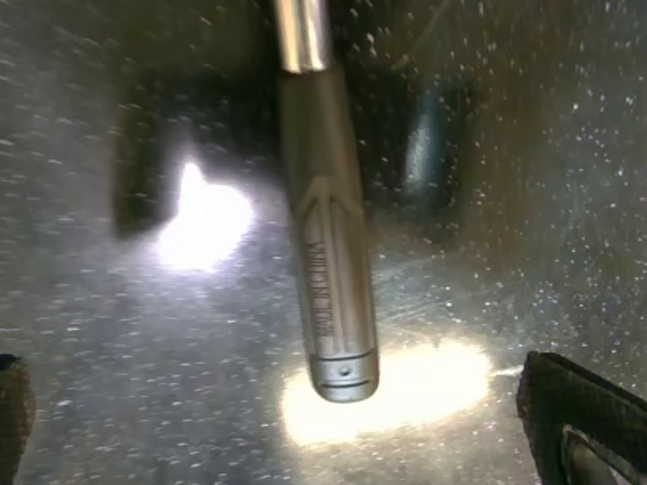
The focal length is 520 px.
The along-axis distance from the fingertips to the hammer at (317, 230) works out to 0.026m.
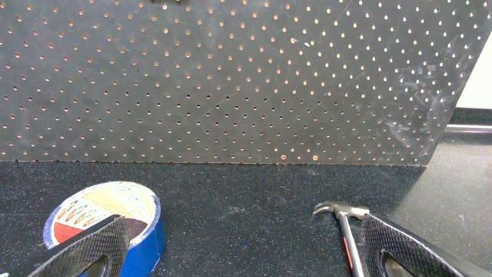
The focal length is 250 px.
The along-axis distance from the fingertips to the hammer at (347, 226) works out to 0.132m.
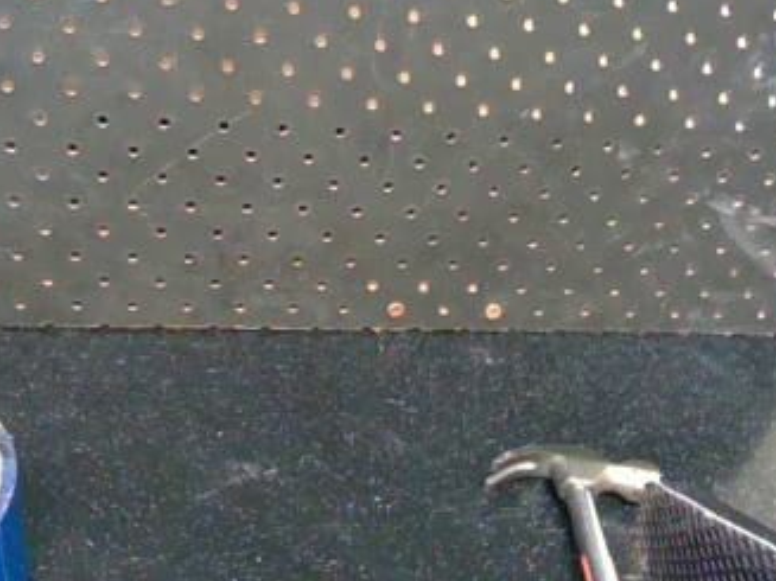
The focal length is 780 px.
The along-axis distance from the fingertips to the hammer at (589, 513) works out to 0.136m.
